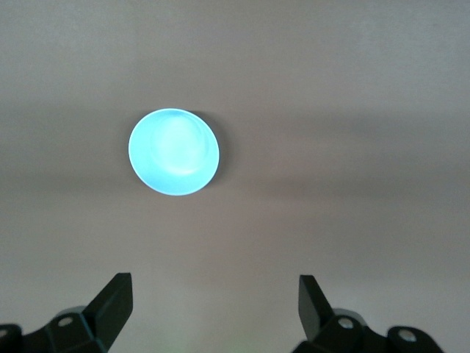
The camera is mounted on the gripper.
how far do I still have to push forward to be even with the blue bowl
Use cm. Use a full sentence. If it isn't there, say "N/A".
The approach-axis offset between the TCP and the blue bowl is 26.6 cm.
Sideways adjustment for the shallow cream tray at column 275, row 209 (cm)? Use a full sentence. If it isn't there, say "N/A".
N/A
